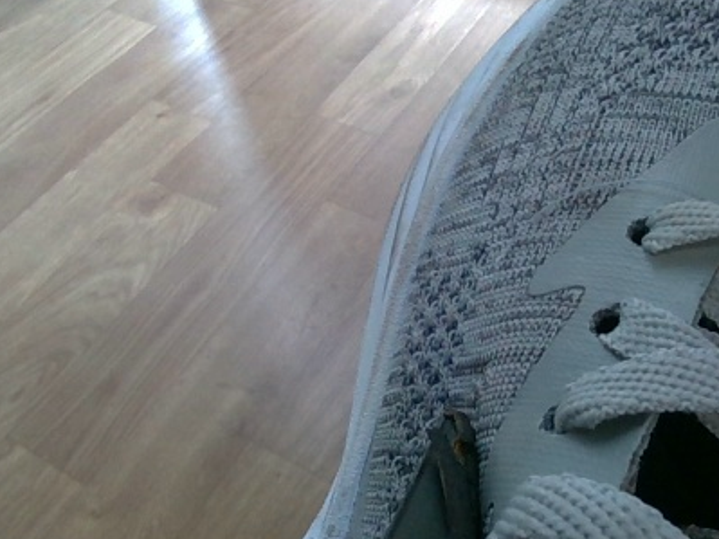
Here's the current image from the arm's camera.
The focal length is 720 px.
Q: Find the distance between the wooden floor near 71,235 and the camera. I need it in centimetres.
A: 93.1 cm
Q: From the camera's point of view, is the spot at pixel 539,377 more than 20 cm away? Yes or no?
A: No
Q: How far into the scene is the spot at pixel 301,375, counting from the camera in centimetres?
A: 76.2 cm
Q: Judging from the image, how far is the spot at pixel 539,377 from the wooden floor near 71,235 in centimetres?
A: 93.1 cm
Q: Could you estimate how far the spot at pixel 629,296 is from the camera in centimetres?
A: 8.5 cm
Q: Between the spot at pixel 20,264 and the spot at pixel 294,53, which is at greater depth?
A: The spot at pixel 294,53
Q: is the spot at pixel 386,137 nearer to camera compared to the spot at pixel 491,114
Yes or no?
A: No
